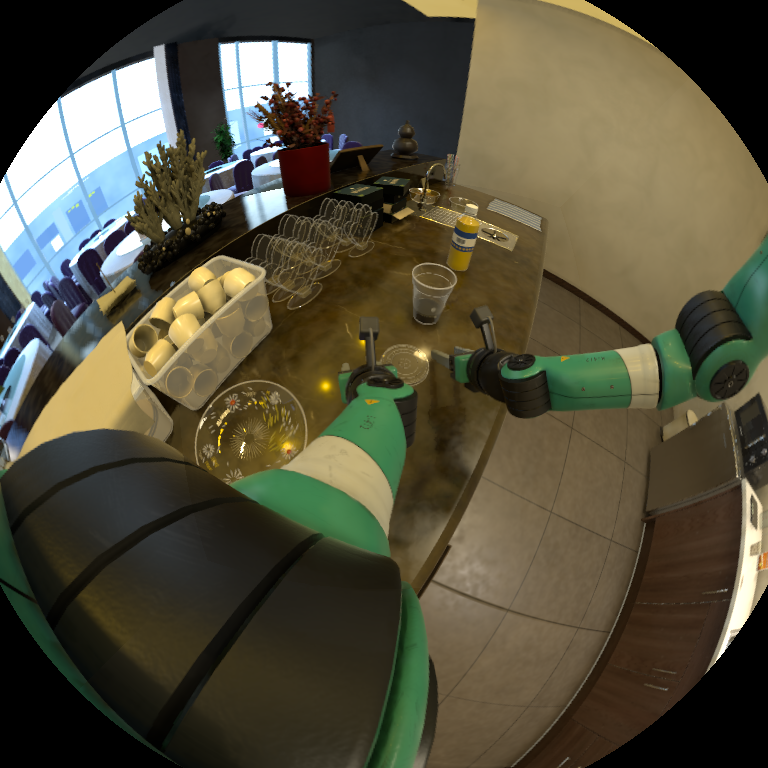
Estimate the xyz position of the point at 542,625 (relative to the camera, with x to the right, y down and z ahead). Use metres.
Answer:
(0.863, 1.316, 0.789)

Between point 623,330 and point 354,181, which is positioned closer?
point 354,181

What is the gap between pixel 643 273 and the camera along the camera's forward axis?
151.1 cm

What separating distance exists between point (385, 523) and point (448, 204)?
134.8 centimetres

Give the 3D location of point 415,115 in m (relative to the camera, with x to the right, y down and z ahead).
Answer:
(0.901, -7.677, 4.588)

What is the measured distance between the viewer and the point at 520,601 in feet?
2.925

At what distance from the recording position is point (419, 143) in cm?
533.8

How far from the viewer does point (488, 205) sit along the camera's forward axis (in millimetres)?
1096

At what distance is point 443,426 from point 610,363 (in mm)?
303

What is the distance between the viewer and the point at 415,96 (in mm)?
4041

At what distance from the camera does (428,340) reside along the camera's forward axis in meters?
0.553

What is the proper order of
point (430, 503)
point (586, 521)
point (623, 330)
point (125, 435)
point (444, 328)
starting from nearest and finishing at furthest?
point (125, 435), point (430, 503), point (444, 328), point (586, 521), point (623, 330)

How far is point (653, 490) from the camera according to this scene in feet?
3.436

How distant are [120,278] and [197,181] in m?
0.398

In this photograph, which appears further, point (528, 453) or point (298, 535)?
point (528, 453)

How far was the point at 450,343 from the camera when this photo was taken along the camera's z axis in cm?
55.2

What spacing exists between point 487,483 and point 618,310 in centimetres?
255.3

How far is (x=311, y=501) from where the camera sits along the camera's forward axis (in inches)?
3.07

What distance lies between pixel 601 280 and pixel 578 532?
7.935 ft

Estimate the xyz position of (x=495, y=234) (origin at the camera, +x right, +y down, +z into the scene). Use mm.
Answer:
(454, -608, 876)

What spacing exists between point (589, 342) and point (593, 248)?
0.984 m

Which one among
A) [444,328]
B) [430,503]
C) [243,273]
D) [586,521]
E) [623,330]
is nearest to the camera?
[430,503]
